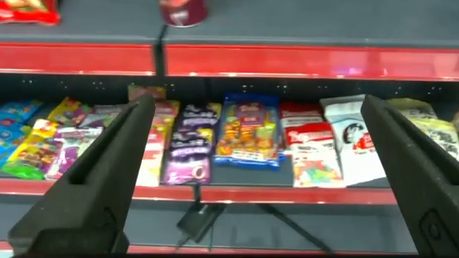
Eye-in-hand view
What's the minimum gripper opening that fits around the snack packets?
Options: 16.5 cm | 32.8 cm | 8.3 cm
16.5 cm

